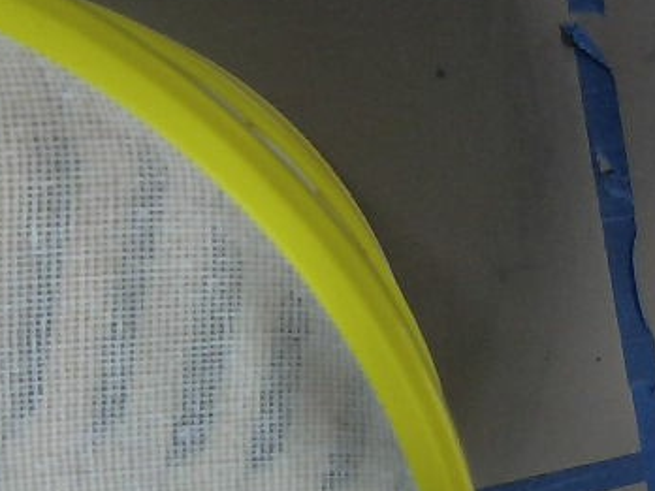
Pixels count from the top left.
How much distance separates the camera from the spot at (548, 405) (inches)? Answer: 9.9 inches, roughly.
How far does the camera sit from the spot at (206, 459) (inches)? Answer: The spot at (206, 459) sits about 6.2 inches away.
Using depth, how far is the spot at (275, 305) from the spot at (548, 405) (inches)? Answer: Somewhere around 5.2 inches.
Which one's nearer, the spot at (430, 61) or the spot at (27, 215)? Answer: The spot at (27, 215) is nearer the lens.
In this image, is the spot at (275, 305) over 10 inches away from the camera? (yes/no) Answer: no
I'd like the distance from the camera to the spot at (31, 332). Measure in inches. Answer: Roughly 6.1 inches.
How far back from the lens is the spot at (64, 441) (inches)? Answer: Close to 6.2 inches.
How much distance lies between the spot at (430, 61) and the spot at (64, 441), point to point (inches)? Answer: About 5.4 inches, straight-line.
